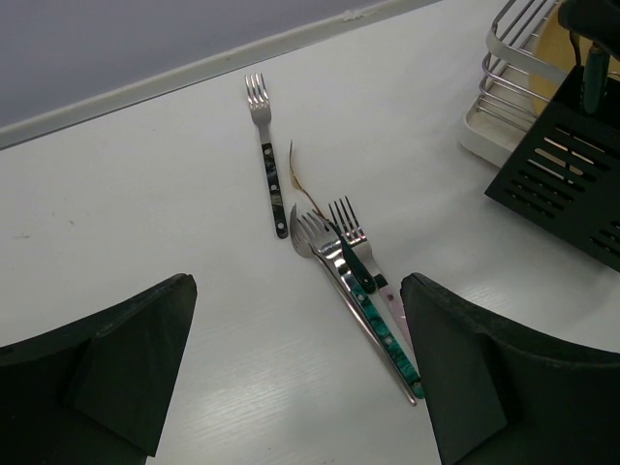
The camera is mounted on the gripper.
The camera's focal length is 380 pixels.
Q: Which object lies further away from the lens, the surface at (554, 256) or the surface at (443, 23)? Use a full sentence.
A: Comparing how far the surface at (554, 256) and the surface at (443, 23) are from the camera, the farther is the surface at (443, 23).
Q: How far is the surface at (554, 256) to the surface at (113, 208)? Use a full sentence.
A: The distance of the surface at (554, 256) from the surface at (113, 208) is about 46.9 centimetres.
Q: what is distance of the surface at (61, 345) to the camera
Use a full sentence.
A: The surface at (61, 345) sits 7.8 centimetres from the camera.
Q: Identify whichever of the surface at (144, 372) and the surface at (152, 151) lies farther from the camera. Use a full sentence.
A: In terms of distance to the camera, between the surface at (144, 372) and the surface at (152, 151) the larger belongs to the surface at (152, 151).
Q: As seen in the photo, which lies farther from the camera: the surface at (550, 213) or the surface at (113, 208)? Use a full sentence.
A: Checking the surface at (550, 213) against the surface at (113, 208), the farther from the camera turns out to be the surface at (113, 208).
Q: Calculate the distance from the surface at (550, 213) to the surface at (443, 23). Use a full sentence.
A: The distance of the surface at (550, 213) from the surface at (443, 23) is about 31.6 centimetres.
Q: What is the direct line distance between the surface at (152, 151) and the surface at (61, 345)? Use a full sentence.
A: The 3D distance between the surface at (152, 151) and the surface at (61, 345) comes to 41.4 centimetres.
